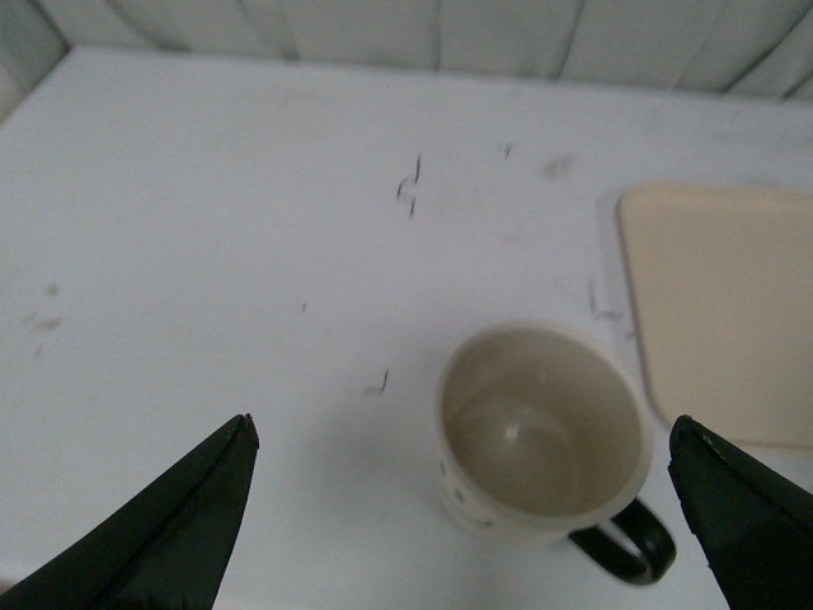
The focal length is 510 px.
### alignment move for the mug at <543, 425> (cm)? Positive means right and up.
(6.9, -12.9)

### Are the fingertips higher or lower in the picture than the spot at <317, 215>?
lower

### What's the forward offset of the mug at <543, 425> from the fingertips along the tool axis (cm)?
13.9

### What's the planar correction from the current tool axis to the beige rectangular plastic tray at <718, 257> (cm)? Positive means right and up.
(22.8, -8.5)

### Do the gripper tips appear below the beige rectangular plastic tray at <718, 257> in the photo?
yes

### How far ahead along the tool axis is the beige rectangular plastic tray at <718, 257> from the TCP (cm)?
27.3

